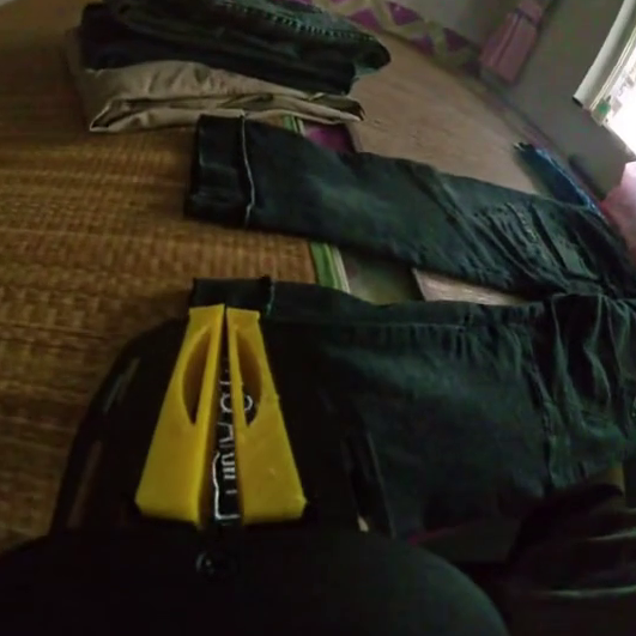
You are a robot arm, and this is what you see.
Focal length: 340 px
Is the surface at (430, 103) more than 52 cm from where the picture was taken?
Yes
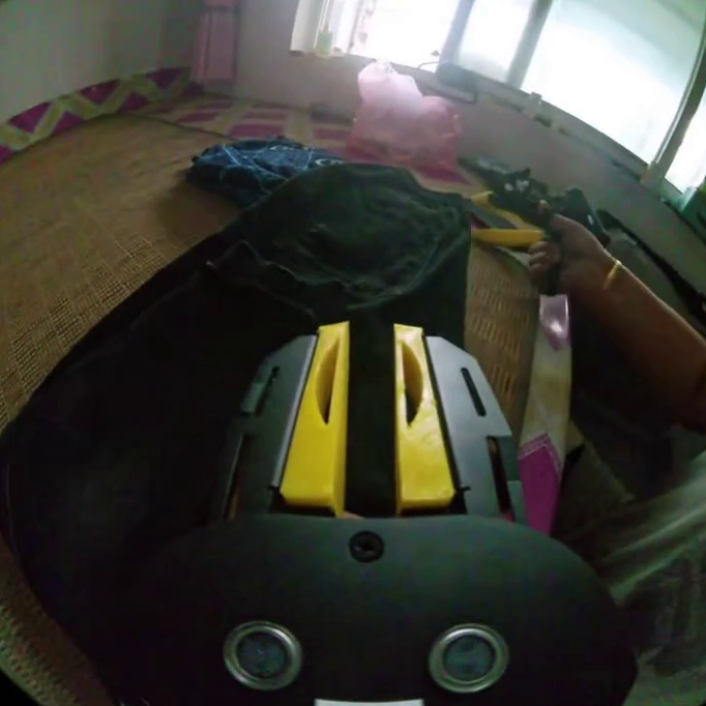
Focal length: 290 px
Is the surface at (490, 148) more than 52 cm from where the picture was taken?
Yes
